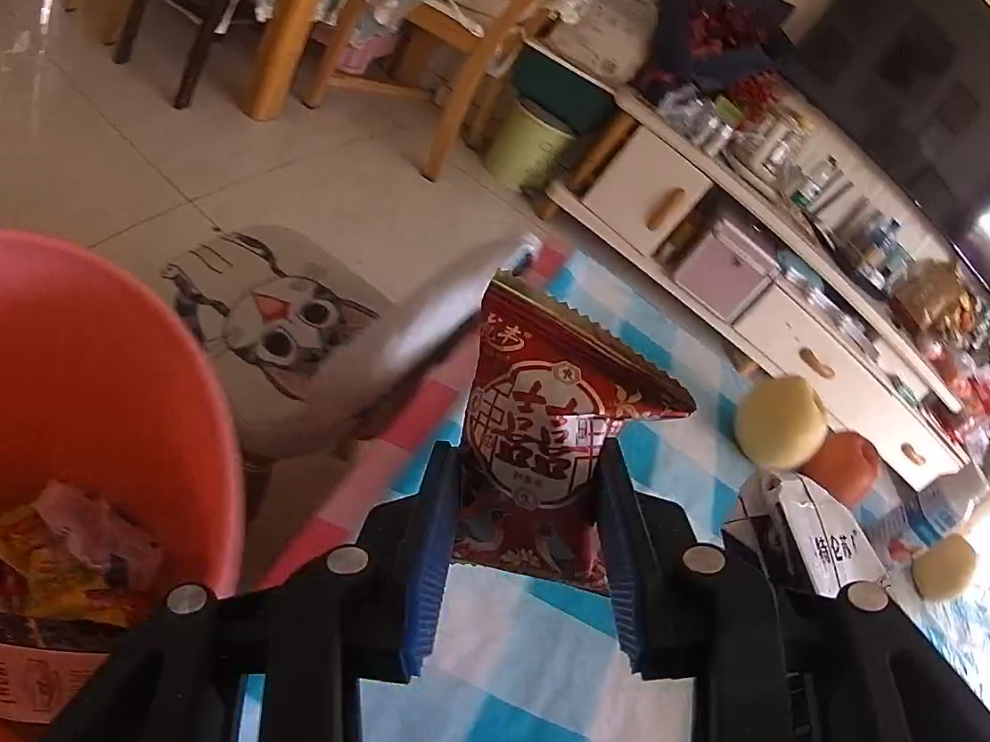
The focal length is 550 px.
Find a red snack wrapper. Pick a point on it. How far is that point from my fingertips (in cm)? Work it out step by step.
Where the fingertips would meet: at (524, 461), depth ≈ 13.1 cm
Red snack wrapper: at (557, 386), depth ≈ 10.9 cm
Forward = object depth - fingertip depth = 10.9 - 13.1 = -2.2 cm
Right of the fingertips ≈ 0.7 cm
Down from the fingertips ≈ -2.1 cm
Straight-line distance = √(forward² + right² + down²) = √((-2.2)² + 0.7² + (-2.1)²) = 3.1 cm
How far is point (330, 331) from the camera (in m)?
0.531
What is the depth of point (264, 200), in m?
1.013
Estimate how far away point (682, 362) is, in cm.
47.6
